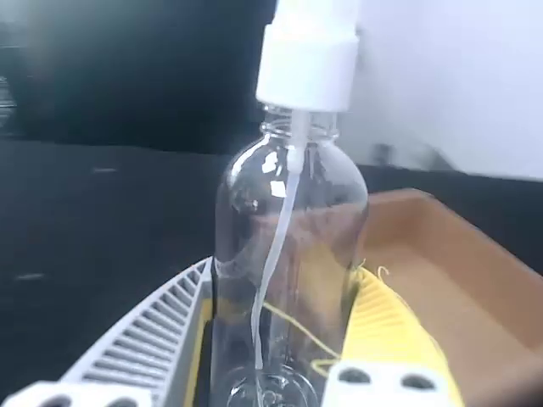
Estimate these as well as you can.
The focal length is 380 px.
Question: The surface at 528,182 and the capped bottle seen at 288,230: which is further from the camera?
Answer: The surface at 528,182.

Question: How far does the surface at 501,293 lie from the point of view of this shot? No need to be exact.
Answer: Around 27 cm.

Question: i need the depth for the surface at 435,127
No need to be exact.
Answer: Around 127 cm.

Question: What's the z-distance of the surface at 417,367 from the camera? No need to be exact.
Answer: Around 8 cm.

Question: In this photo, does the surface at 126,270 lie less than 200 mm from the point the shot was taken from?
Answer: Nope.

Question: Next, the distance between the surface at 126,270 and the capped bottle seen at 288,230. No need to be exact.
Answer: Around 22 cm.

